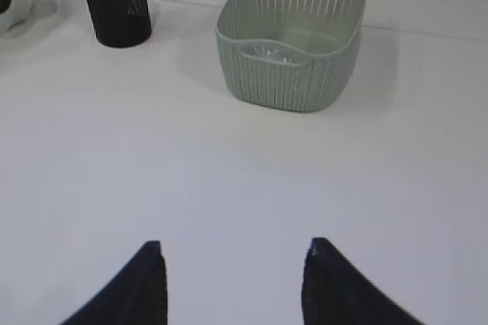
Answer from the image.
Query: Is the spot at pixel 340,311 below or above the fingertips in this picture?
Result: Below.
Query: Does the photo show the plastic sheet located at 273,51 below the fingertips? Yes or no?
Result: No.
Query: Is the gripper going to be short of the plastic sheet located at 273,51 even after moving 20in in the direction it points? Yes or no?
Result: No.
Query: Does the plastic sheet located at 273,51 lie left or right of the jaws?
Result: Right.
